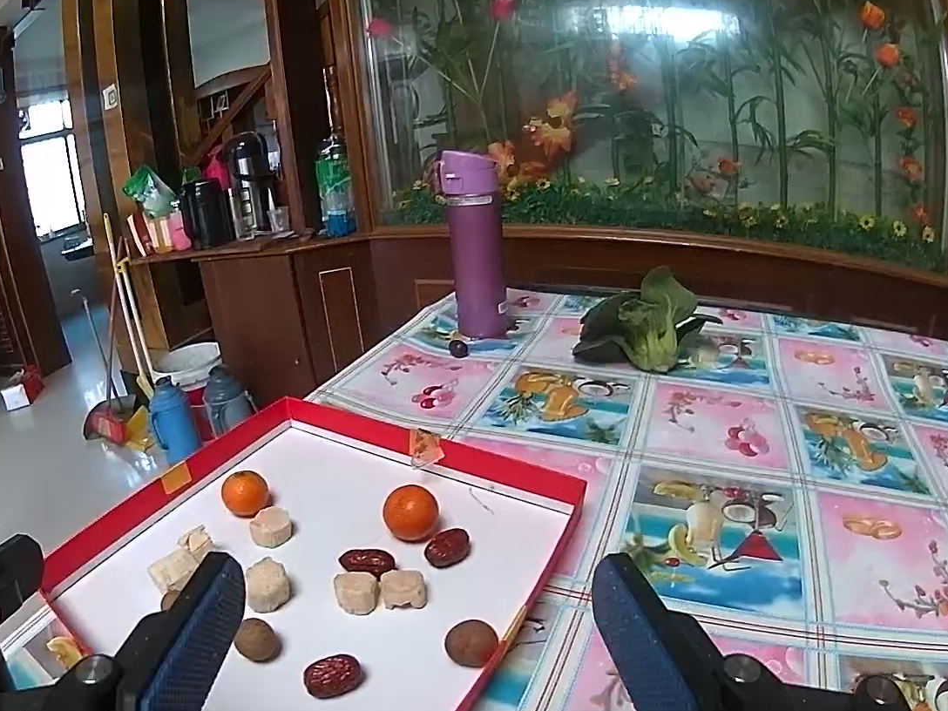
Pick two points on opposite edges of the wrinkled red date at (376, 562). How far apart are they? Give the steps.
Actual size ≈ 3.2 cm
Edges: (341, 554), (396, 568)
Size in the image = √((396 - 341)² + (568 - 554)²) = 57 px
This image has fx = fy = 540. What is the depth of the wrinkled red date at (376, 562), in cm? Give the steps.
Depth = focal length × actual size / size in the image = 540 × 3.2 / 57 = 30.3 cm
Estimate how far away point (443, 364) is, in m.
0.57
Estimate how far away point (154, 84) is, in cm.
168.5
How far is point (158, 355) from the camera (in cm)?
204.1
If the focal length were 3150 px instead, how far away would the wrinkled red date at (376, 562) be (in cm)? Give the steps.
Depth = focal length × actual size / size in the image = 3150 × 3.2 / 57 = 176.8 cm
